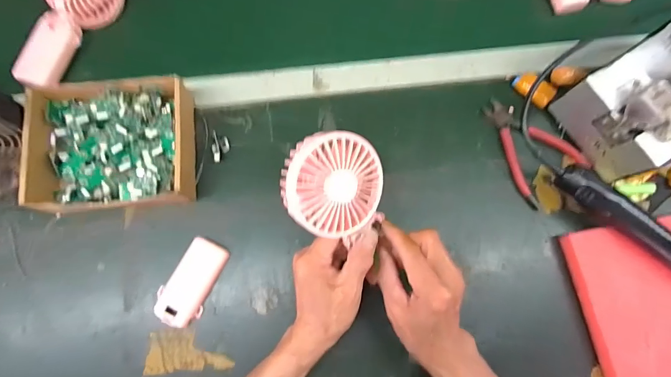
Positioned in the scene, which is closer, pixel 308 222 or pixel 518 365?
pixel 308 222

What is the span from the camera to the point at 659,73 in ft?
1.29

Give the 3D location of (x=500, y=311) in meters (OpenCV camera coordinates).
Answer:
(0.194, 0.145, 0.424)

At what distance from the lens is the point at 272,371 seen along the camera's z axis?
0.34 meters

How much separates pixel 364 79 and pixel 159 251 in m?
0.33

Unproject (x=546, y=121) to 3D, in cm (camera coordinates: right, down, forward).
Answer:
(28.3, -9.0, 48.4)

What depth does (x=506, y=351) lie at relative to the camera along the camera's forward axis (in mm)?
413

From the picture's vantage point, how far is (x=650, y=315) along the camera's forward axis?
1.348 feet

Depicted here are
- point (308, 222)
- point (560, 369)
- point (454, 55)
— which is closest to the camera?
point (308, 222)

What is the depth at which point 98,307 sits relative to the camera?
0.40 metres

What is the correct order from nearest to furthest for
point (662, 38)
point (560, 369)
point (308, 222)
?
point (308, 222), point (662, 38), point (560, 369)

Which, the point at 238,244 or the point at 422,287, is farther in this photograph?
the point at 238,244

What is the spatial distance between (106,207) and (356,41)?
65.3 centimetres

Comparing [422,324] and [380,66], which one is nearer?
[422,324]

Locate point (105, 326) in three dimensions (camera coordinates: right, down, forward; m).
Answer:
(-0.251, 0.151, 0.394)

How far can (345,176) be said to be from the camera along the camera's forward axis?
308 mm

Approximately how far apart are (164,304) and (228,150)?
7.39 inches

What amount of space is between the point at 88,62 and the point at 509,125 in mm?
574

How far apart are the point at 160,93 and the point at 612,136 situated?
52.6cm

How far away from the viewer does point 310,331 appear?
0.33 metres

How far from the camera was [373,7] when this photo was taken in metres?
0.78

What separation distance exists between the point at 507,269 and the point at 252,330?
0.31 metres

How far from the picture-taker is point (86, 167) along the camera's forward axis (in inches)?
16.08
